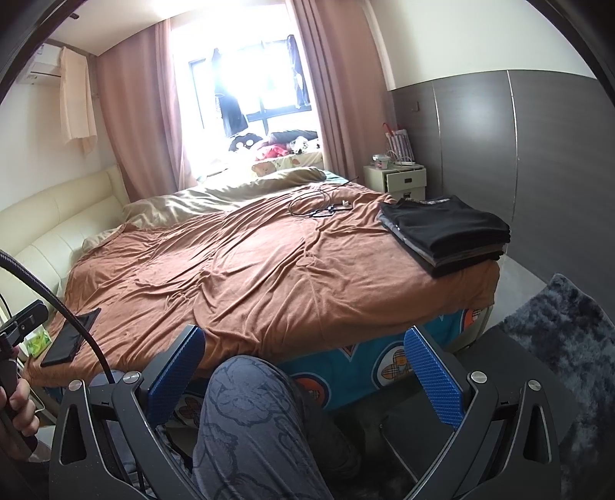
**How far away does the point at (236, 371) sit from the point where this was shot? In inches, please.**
13.4in

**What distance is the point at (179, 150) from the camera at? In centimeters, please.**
153.4cm

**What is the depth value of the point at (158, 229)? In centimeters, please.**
108.0cm

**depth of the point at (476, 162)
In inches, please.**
52.4in

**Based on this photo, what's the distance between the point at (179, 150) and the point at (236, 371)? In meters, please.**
1.771m

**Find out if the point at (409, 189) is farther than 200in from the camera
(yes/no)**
no

